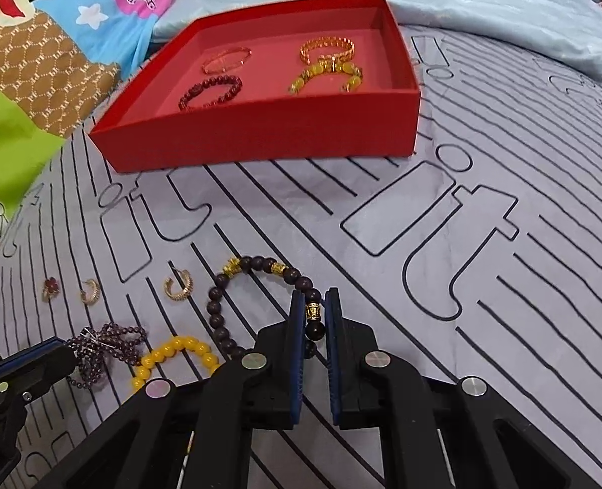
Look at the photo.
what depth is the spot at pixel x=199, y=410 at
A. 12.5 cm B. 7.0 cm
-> B. 7.0 cm
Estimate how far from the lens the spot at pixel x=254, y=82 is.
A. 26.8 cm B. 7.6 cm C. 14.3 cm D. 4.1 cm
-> A. 26.8 cm
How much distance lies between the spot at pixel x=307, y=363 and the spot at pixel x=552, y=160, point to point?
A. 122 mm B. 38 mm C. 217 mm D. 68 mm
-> C. 217 mm
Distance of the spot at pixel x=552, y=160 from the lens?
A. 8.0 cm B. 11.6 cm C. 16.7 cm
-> C. 16.7 cm
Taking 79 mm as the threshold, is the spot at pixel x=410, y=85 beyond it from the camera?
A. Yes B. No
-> A. Yes
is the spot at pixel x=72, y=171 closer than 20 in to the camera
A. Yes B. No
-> A. Yes
